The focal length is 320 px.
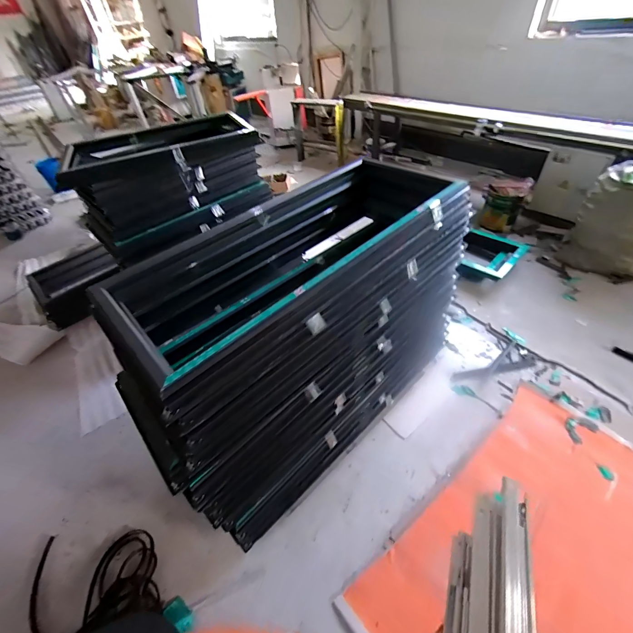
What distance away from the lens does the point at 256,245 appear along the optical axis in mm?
1277

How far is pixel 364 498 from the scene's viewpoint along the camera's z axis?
53.50 inches

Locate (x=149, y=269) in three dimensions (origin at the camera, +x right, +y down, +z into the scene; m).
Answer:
(-0.548, -0.152, 1.036)

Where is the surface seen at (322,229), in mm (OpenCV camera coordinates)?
(28, -398, 1456)

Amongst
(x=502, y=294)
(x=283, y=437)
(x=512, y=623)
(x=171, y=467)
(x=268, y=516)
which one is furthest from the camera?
(x=502, y=294)

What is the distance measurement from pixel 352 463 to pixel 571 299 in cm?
194.7

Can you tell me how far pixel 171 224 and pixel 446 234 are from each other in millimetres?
1359

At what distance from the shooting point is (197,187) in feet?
5.550

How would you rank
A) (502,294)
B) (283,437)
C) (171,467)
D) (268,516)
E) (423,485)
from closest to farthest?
(171,467) → (283,437) → (268,516) → (423,485) → (502,294)

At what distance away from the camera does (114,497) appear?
1433 millimetres

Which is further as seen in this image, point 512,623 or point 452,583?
point 452,583

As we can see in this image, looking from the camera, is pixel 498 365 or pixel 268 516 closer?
pixel 268 516

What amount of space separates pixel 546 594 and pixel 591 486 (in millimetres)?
498

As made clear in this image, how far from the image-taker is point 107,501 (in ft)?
4.674

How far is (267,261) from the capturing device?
132.9 cm

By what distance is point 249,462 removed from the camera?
978mm

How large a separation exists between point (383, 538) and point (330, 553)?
8.53 inches

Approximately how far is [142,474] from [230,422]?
3.240 feet

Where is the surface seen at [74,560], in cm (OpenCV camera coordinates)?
(-101.8, 102.5, 132.9)

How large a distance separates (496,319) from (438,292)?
967 millimetres

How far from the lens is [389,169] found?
147.7cm

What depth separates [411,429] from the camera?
155.1 cm

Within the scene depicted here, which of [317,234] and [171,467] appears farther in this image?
[317,234]
